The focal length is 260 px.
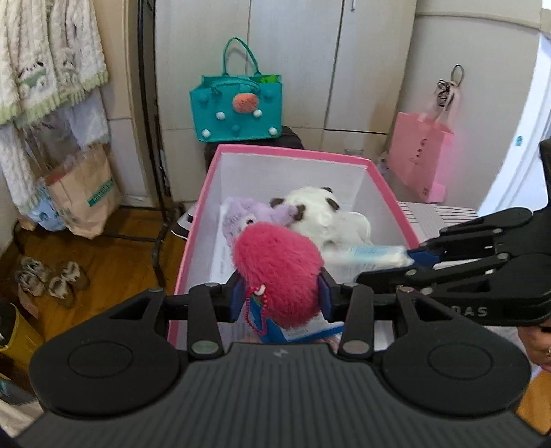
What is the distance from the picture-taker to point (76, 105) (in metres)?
0.760

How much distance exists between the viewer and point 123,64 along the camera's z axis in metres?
0.812

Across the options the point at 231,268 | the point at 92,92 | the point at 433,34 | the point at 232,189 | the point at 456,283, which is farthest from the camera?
the point at 92,92

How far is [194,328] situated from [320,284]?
75 millimetres

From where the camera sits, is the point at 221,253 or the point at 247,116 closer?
the point at 221,253

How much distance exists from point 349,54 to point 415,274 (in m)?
1.013

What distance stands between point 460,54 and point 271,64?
717 millimetres

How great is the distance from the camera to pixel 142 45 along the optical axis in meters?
0.553

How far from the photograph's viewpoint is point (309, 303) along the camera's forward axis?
0.129m

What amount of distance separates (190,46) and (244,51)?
201mm

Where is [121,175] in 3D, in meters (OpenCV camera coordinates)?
(-0.823, -0.198, 1.157)

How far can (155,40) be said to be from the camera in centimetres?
70.7

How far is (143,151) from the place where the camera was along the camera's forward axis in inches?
44.13

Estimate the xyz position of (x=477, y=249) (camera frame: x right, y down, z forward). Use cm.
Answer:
(14.5, 2.6, 14.5)

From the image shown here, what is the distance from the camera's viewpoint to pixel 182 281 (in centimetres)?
16.3

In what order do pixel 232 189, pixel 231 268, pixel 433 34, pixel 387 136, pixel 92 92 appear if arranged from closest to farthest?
pixel 231 268 → pixel 232 189 → pixel 433 34 → pixel 92 92 → pixel 387 136

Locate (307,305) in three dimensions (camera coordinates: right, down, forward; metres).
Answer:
(0.015, 0.048, 0.129)

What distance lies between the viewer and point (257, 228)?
148 millimetres

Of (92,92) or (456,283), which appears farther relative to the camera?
(92,92)

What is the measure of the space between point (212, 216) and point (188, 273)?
0.117m

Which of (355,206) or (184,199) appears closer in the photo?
(355,206)

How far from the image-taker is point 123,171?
1.150 meters

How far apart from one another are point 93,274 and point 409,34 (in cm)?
181.0
